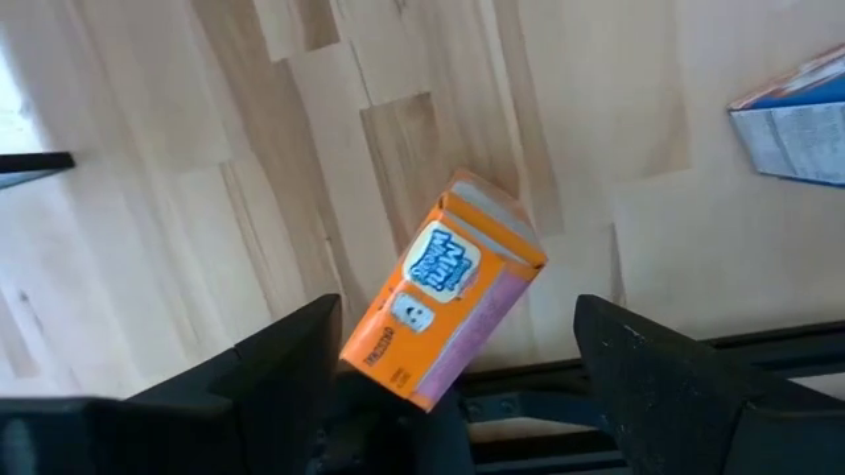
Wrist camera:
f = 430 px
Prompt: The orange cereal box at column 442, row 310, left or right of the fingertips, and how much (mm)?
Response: 4 millimeters to the left

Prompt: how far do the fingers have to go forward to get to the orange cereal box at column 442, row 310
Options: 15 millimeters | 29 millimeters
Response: 29 millimeters

